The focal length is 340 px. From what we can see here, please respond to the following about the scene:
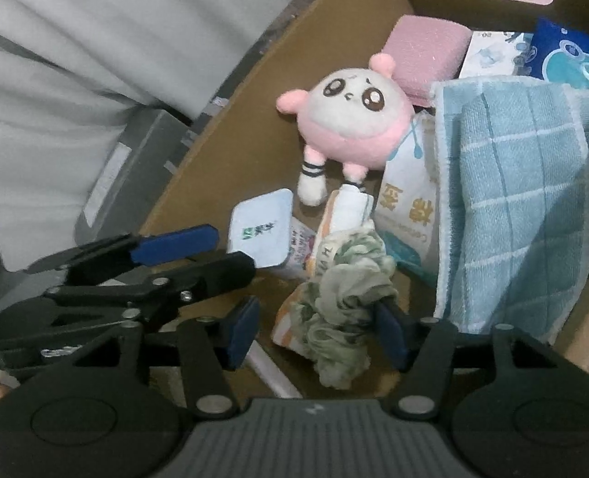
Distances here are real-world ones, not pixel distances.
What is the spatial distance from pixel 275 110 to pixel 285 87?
0.020 meters

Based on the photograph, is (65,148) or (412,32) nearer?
(412,32)

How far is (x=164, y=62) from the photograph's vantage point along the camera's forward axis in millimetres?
1034

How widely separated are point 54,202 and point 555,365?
138.4 centimetres

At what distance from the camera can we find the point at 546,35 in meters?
0.173

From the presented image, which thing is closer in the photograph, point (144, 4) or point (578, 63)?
point (578, 63)

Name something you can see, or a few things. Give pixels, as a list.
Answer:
- scrunchie [343,306]

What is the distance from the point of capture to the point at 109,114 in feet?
3.454

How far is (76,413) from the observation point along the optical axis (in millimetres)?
48

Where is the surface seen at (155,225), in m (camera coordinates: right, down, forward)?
(-0.101, -0.010, 0.238)

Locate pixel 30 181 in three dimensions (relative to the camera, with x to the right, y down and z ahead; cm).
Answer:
(-94.9, -19.2, 96.1)

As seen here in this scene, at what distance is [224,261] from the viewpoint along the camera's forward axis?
16.8 cm

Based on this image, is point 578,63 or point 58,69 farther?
point 58,69

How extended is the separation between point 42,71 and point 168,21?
0.471m

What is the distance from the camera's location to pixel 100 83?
94.4cm

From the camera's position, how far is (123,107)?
3.498 feet

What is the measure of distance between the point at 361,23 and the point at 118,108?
3.549 feet

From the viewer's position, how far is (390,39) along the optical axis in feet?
0.958
